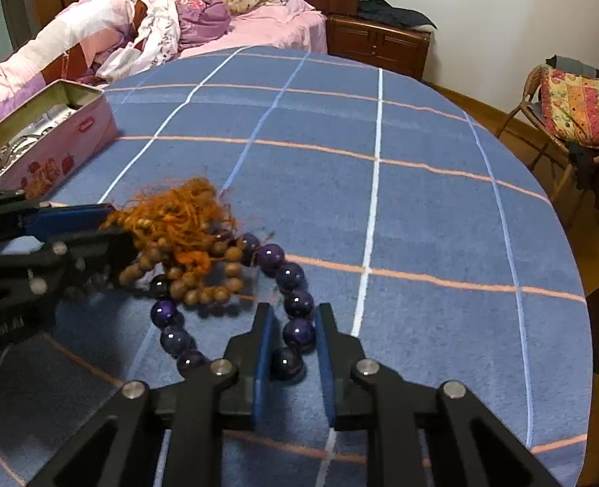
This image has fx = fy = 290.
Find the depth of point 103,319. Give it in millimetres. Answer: About 123 mm
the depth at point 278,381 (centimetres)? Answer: About 11.2 cm
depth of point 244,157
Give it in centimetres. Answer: About 19.4 cm
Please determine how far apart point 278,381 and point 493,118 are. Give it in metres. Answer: About 2.086 m
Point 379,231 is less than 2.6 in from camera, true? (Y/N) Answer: N
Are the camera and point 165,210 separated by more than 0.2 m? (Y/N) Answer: N
